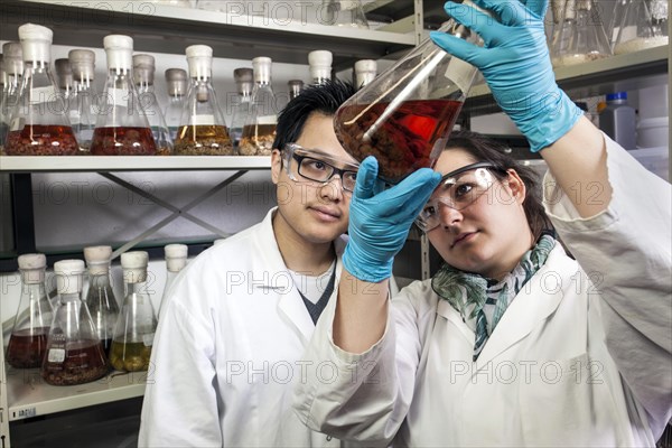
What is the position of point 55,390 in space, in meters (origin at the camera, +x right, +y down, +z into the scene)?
(-0.62, 0.37, 1.26)

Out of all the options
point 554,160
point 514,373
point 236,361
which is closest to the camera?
point 554,160

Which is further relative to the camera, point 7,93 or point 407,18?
point 407,18

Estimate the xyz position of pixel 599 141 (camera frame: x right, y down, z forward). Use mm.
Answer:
(331, -103, 718)

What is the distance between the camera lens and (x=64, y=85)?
1.40 metres

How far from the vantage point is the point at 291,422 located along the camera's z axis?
1217 mm

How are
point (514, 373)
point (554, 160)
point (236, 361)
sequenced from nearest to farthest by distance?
point (554, 160), point (514, 373), point (236, 361)

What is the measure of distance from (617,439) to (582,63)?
3.01 ft

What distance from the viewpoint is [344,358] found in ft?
3.01

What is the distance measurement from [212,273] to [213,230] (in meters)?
0.65

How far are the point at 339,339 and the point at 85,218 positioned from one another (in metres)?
1.10

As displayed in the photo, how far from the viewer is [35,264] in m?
1.33

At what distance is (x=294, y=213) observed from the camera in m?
1.25

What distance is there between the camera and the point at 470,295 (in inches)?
43.1

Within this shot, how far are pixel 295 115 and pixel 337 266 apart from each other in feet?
1.21

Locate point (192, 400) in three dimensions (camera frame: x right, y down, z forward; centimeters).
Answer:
(-29, 35, 114)

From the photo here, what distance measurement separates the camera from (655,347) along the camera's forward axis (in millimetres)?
758

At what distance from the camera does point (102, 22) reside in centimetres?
146

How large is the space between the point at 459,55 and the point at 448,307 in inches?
22.0

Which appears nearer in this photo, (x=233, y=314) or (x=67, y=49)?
(x=233, y=314)

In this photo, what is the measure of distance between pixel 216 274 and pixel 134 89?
0.50m

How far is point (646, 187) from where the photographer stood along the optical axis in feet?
2.31
